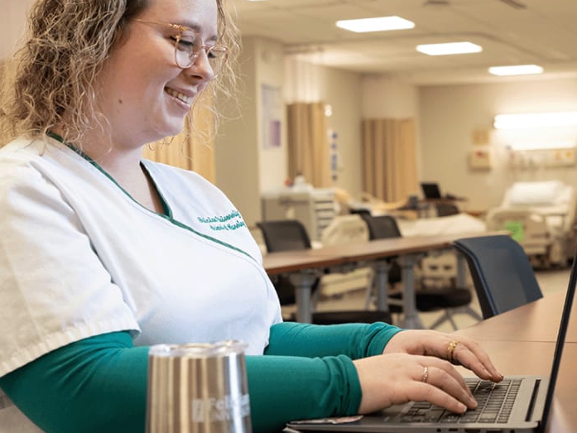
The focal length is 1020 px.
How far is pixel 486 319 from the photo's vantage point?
2.24m

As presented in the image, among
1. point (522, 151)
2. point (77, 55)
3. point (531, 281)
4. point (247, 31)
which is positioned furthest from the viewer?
point (522, 151)

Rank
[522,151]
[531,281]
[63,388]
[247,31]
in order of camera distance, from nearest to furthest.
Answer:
1. [63,388]
2. [531,281]
3. [247,31]
4. [522,151]

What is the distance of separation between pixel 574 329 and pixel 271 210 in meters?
9.27

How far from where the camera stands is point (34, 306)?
1132mm

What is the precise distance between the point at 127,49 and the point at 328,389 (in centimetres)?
53

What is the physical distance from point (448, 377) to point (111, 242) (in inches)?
17.5

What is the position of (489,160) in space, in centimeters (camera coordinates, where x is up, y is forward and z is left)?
(90, 1620, -321)

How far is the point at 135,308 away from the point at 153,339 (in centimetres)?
5

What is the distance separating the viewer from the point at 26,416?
1202 mm

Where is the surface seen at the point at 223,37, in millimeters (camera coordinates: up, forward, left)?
(299, 1703, 108)

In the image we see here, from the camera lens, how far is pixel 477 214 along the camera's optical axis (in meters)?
15.7

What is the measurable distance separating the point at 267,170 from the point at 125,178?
33.2 ft

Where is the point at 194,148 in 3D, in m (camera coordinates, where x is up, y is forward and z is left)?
(0.56, 8.46, 0.78)

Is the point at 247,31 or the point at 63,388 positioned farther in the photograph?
the point at 247,31

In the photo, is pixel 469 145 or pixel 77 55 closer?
pixel 77 55

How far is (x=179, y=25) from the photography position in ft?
4.51

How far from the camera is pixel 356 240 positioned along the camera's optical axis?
952 cm

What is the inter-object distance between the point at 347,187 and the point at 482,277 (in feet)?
40.2

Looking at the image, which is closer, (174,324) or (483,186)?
(174,324)

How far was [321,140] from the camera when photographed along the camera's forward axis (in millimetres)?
12290

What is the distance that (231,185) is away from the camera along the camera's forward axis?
11.5 m

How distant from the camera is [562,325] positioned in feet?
3.73
